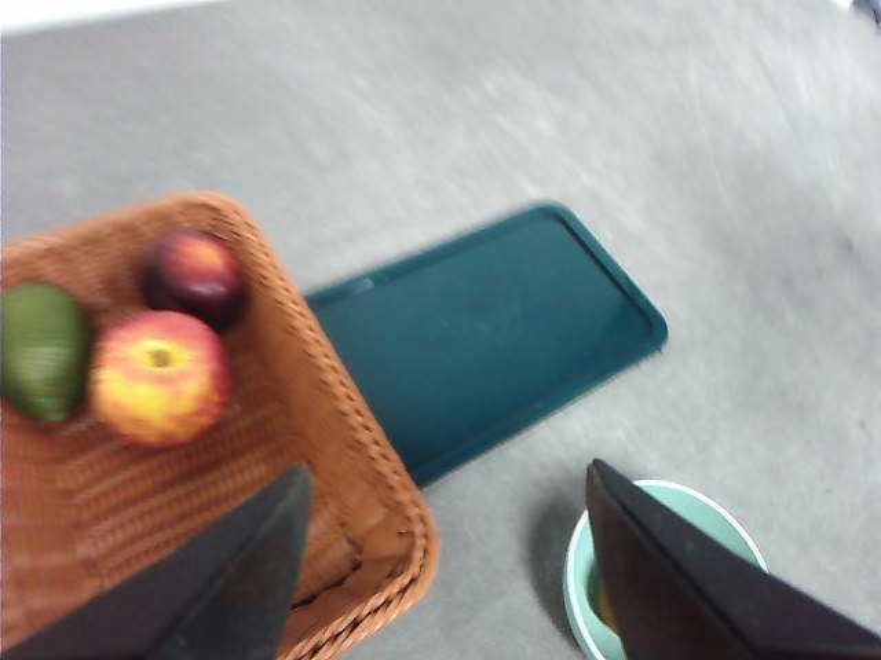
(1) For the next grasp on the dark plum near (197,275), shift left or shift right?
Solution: left
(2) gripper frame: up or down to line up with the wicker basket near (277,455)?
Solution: down
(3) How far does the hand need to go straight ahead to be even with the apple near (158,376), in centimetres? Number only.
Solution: 19.6
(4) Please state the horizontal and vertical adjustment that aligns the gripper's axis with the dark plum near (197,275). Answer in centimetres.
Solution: 15.2 to the left; 2.9 down
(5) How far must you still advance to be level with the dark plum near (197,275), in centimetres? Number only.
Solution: 25.6
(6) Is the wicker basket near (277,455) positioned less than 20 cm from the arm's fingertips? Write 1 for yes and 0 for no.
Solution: 0
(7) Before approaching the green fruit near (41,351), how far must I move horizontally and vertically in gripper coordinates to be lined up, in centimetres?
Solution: 22.4 to the left; 6.0 down
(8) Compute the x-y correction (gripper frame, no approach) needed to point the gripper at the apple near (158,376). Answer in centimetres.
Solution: 15.4 to the left; 6.7 down
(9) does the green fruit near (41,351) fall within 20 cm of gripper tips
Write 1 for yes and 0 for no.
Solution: 0
